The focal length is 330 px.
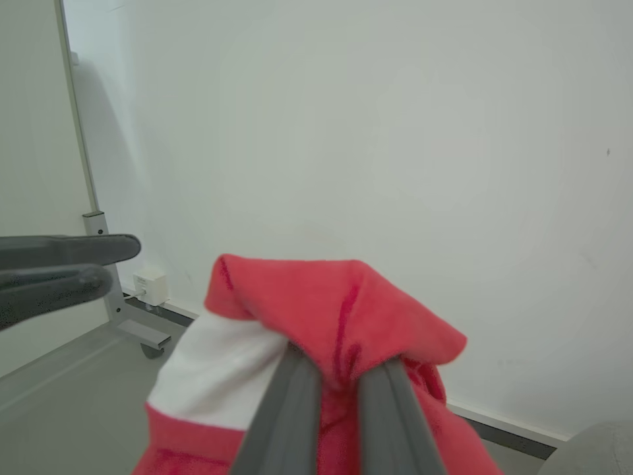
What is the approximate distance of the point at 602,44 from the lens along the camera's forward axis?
38.9 cm

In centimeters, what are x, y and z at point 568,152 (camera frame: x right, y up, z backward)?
(36.2, 12.4, -43.7)

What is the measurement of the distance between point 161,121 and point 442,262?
72.3 centimetres

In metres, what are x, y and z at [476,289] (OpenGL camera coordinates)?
(0.287, -0.094, -0.551)

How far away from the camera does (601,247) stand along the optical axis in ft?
1.444

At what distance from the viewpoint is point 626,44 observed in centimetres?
37.5

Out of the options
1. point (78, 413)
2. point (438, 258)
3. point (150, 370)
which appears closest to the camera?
point (438, 258)

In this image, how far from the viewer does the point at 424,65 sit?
505 millimetres

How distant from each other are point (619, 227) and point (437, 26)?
1.314 feet

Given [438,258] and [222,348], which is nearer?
[222,348]

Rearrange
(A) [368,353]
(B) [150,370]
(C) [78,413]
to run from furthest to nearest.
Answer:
(B) [150,370] > (C) [78,413] > (A) [368,353]

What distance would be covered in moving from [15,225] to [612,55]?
3.462 ft

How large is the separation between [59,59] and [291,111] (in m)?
0.505

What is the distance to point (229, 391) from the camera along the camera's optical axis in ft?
0.291

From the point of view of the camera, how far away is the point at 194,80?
73.5 centimetres

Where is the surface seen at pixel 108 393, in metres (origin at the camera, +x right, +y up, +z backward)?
(-0.489, -0.366, -0.760)

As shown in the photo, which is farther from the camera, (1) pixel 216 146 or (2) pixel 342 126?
(1) pixel 216 146

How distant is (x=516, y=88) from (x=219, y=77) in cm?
55.6

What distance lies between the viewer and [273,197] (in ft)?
2.352

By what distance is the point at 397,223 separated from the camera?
59.3cm

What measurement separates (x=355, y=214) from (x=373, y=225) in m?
0.041

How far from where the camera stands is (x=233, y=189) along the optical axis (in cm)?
76.8

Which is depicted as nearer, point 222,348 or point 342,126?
point 222,348
